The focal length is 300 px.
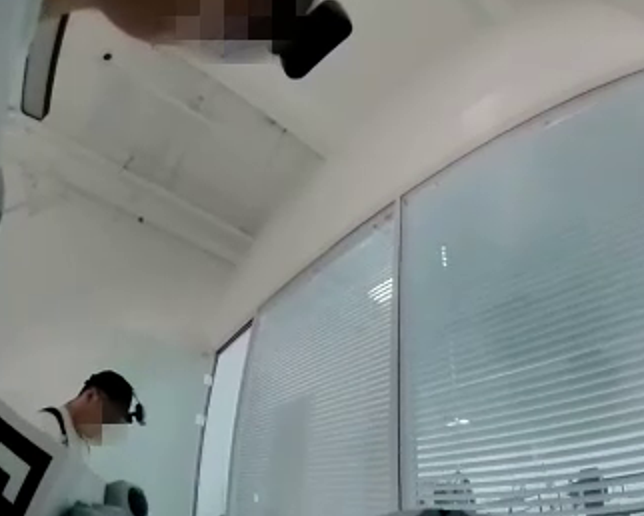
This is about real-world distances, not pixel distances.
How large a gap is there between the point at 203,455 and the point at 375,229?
77.15 inches

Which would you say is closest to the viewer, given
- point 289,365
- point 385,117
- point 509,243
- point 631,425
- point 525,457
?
point 631,425

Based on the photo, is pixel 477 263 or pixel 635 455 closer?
pixel 635 455

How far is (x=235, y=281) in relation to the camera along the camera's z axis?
9.104ft

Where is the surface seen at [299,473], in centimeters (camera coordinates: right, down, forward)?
(-12.9, 69.7, 89.0)

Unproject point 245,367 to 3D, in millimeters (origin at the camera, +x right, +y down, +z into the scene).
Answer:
(-454, 577, 1703)

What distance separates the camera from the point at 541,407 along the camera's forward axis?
0.390 metres

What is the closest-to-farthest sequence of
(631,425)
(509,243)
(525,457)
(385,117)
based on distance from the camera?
(631,425) → (525,457) → (509,243) → (385,117)

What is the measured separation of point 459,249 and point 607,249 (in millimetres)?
393

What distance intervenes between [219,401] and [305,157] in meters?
1.854

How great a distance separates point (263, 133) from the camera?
2.440m

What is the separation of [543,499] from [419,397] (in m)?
0.372

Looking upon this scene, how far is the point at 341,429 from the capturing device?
0.818m

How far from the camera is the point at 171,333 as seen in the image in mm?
2450

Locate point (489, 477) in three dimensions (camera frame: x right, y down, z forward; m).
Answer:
(0.287, 0.402, 0.399)

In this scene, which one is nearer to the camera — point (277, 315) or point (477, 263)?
point (477, 263)

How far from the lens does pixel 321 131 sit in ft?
7.714

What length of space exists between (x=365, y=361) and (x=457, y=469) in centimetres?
45.0

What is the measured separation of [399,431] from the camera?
2.085 ft

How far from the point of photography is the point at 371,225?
1266 millimetres

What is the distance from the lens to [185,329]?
100.80 inches

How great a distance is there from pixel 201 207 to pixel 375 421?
2575 mm
